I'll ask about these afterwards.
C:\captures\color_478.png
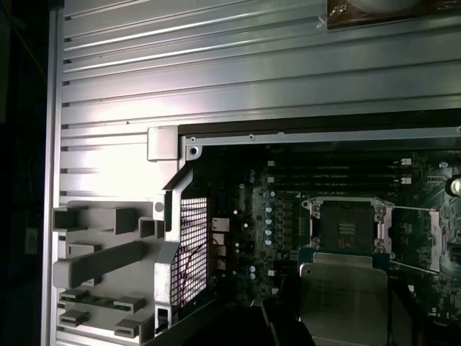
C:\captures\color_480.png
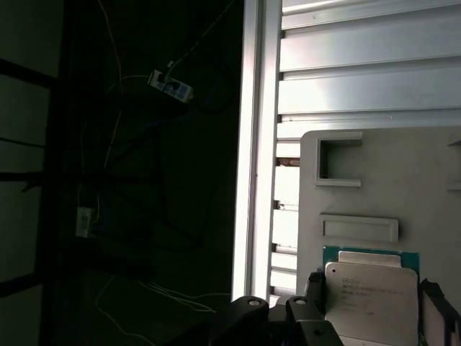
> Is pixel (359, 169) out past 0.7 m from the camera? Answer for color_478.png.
No
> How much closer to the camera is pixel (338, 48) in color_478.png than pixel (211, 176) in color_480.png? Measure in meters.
0.752
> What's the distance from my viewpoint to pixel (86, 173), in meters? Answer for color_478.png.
0.451
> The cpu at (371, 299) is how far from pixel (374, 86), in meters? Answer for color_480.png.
0.140
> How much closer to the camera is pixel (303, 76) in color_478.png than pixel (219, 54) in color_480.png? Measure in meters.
0.721
